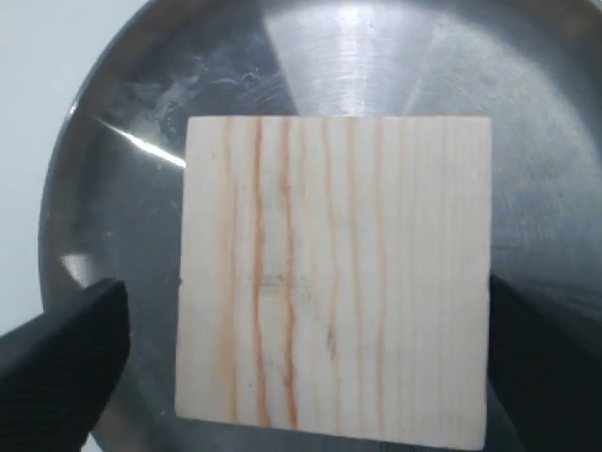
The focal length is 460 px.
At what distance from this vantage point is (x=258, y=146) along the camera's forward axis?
0.12m

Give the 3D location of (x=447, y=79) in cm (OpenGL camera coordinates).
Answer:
(6.0, 5.1, -18.9)

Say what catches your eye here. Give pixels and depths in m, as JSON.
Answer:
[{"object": "plate", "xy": [376, 56], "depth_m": 0.193}, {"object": "cube", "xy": [339, 265], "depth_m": 0.117}]

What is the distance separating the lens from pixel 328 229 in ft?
0.39

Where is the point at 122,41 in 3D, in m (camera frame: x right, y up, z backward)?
(-0.076, 0.070, -0.202)

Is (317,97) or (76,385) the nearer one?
(76,385)

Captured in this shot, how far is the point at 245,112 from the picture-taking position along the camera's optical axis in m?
0.20

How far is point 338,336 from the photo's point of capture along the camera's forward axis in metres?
0.12

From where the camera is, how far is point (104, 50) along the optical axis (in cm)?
20.3

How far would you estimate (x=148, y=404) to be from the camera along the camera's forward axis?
0.659 feet

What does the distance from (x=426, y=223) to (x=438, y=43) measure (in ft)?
0.35

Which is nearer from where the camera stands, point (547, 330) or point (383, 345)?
point (547, 330)

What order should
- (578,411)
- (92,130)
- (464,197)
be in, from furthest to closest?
(92,130), (464,197), (578,411)

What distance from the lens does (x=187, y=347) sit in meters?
0.12

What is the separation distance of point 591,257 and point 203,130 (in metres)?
0.15

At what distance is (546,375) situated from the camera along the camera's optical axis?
0.280 feet

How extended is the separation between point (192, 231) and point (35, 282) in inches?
5.47

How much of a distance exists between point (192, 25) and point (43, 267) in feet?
0.41
